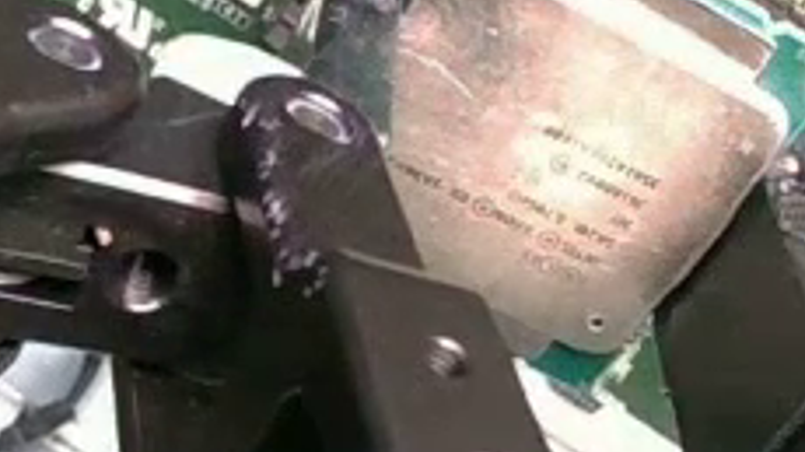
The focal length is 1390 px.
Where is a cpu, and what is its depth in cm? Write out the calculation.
Pixel: (558, 173)
Edge pixels: (396, 34), (724, 231)
Apparent size = √((724 − 396)² + (231 − 34)²) = 383 px
Physical size ≈ 4.0 cm
Distance from the camera = focal length × physical size ÷ apparent size = 1390 × 4.0 ÷ 383 = 14.5 cm
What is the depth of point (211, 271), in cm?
11.2
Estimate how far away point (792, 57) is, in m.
0.147
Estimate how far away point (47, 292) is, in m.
0.109
